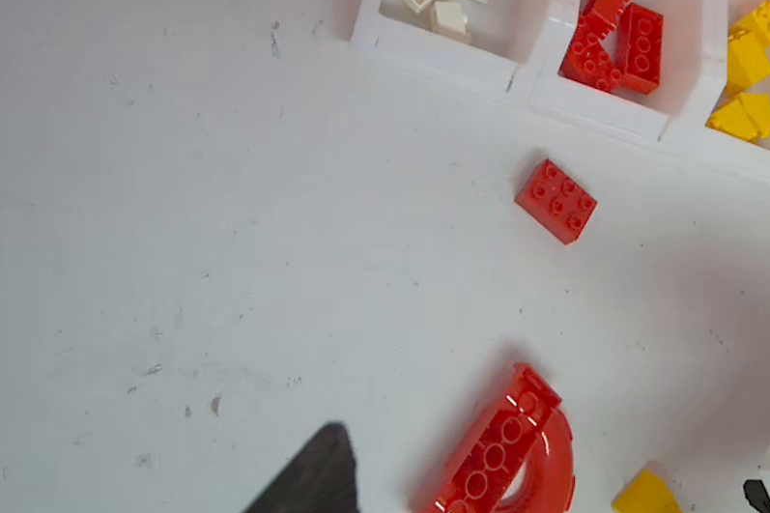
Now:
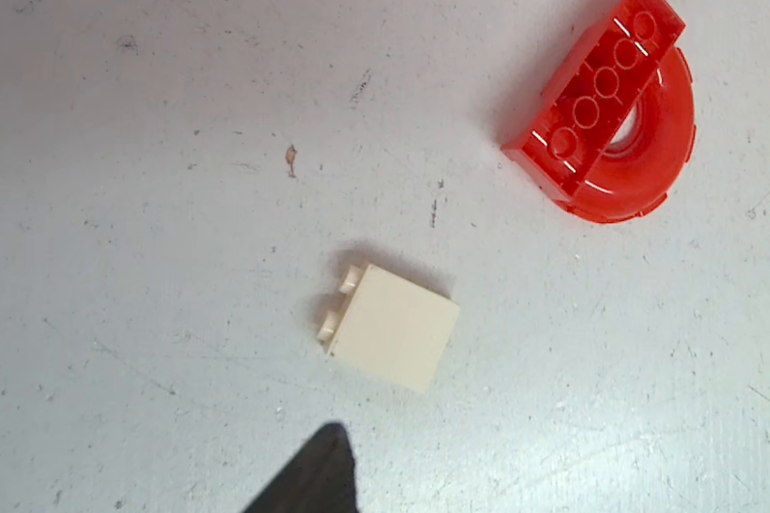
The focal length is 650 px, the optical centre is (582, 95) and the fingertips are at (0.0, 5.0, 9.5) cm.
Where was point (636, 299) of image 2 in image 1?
out of view
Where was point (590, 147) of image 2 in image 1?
[481, 511]
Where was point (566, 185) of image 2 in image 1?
out of view
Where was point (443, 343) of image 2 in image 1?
out of view
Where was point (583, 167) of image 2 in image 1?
out of view
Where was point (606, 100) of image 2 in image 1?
[494, 472]
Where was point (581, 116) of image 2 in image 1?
[471, 488]
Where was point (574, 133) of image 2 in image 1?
[466, 503]
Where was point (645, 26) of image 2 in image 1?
[531, 403]
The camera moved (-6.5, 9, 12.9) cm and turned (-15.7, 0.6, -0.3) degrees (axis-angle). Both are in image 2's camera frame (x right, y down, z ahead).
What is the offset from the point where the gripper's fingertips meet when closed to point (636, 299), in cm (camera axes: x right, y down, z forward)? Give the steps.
Match in image 1: out of view, so can't triangulate
Estimated depth ≈ 29.4 cm
Right of the camera ≈ 2.4 cm
Down from the camera ≈ 8.6 cm
From the fingertips = (right, down, depth) - fingertips = (2.4, 8.6, 29.4) - (0.0, 5.0, 9.5) = (2.4, 3.6, 19.9) cm
Between the fingers? no
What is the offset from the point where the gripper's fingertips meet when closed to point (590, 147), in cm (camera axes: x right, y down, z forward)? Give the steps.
Match in image 1: (481, 511)
Lens distortion: small, but non-square pixels can throw off triangulation
Estimated depth ≈ 27.2 cm
Right of the camera ≈ 0.3 cm
Down from the camera ≈ 2.0 cm
From the fingertips = (right, down, depth) - fingertips = (0.3, 2.0, 27.2) - (0.0, 5.0, 9.5) = (0.3, -3.0, 17.7) cm
Between the fingers? no
